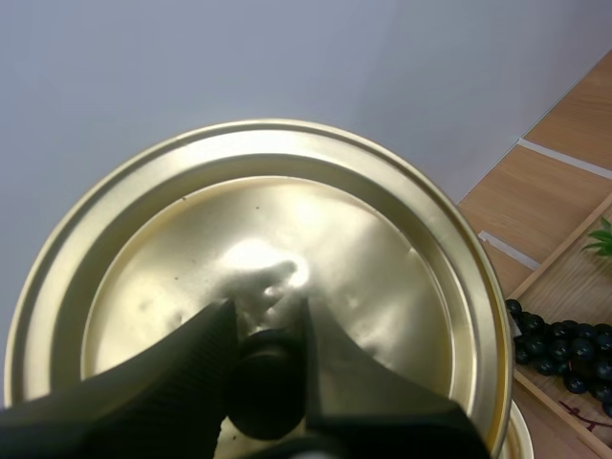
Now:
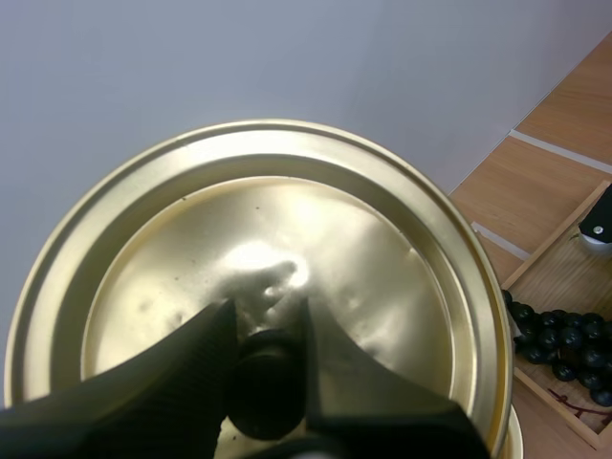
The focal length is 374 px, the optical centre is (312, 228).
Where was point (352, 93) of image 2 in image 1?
[361, 103]
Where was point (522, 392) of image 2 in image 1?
[533, 404]
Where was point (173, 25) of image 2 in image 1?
[188, 39]
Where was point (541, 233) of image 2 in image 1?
[551, 243]
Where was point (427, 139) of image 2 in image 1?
[436, 148]
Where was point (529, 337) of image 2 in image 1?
[539, 347]
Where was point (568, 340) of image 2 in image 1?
[579, 352]
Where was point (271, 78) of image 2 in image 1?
[282, 90]
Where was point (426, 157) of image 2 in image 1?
[434, 166]
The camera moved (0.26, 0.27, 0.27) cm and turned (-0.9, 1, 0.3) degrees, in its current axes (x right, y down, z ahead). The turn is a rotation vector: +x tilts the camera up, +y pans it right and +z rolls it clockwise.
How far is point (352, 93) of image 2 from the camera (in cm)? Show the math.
Same point in image 1: (361, 103)
Lens distortion: small
With the camera's turn undone = (361, 103) rotated by (0.9, -1, -0.3) degrees = (354, 96)
Disparity in y = 96 - 93 = 3 px, too small to triangulate
Estimated depth ≈ 35.4 cm
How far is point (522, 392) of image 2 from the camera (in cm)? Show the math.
Same point in image 1: (533, 404)
Lens distortion: small
With the camera's turn undone = (533, 404) rotated by (0.9, -1, -0.3) degrees = (524, 394)
Disparity in x = 524 - 522 = 2 px, too small to triangulate
Estimated depth ≈ 40.1 cm
